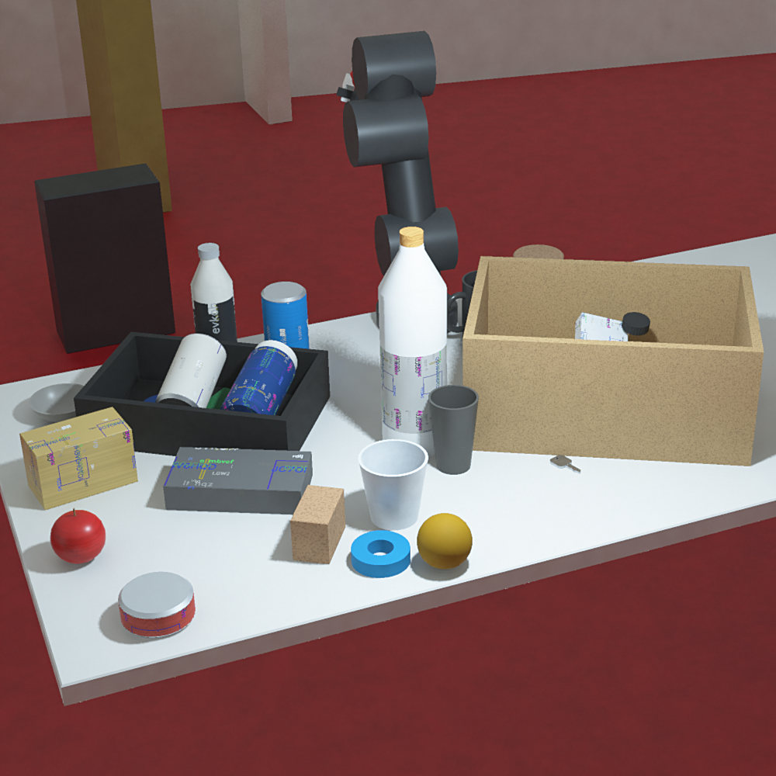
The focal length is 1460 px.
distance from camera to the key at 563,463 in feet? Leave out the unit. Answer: 6.3
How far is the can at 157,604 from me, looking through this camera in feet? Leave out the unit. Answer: 5.3
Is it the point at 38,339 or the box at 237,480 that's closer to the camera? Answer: box at 237,480
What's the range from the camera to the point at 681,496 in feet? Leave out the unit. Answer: 6.1
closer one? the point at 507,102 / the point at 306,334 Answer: point at 306,334
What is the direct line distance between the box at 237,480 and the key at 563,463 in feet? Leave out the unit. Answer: 1.4
